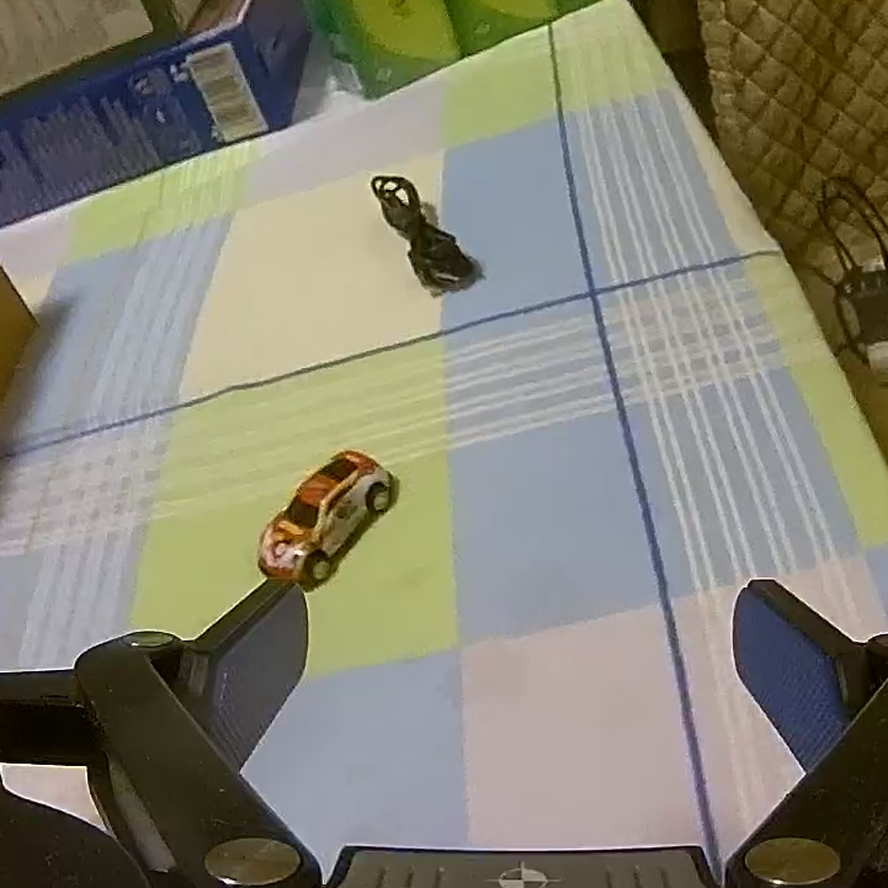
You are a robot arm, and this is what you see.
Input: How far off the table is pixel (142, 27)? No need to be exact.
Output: It's 117 millimetres up.
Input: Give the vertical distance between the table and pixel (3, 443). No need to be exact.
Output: Its height is 0 millimetres.
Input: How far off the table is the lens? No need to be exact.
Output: The camera is at 284 millimetres.
